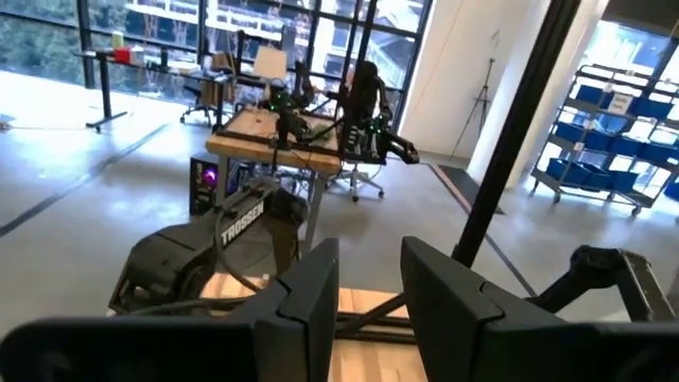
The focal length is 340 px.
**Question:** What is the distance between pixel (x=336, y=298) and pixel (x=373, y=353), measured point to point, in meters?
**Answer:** 0.82 meters

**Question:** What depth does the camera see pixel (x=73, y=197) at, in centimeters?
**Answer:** 264 centimeters

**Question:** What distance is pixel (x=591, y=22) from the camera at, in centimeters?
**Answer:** 436 centimeters

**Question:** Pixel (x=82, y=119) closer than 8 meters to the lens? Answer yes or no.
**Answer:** Yes

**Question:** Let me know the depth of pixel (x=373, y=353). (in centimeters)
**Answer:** 82 centimeters

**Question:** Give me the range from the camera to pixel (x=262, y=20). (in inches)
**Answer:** 173 inches

